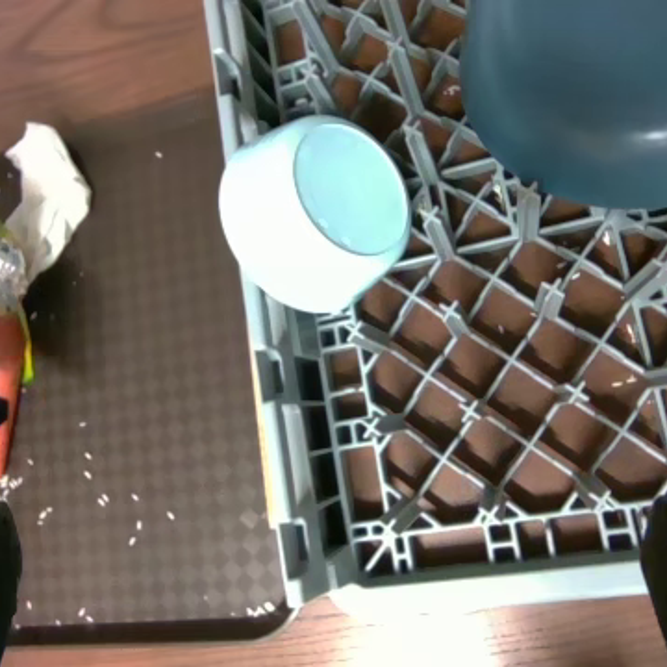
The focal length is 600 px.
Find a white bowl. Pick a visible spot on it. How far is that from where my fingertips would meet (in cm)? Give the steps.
Where the fingertips would meet: pixel (335, 551), depth ≈ 9.5 cm
White bowl: pixel (312, 186), depth ≈ 32.6 cm
Ahead = object depth - fingertip depth = 32.6 - 9.5 = 23.1 cm
Right of the fingertips ≈ -1.3 cm
Down from the fingertips ≈ -11.3 cm
Total distance = √(ahead² + right² + down²) = √(23.1² + (-1.3)² + (-11.3)²) = 25.7 cm
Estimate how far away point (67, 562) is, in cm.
46.6
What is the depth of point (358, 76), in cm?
43.0
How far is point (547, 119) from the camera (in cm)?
30.6
